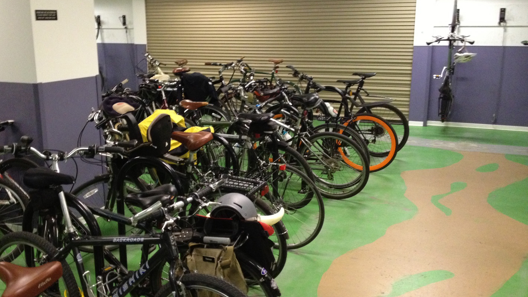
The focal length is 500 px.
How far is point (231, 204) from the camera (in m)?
2.398
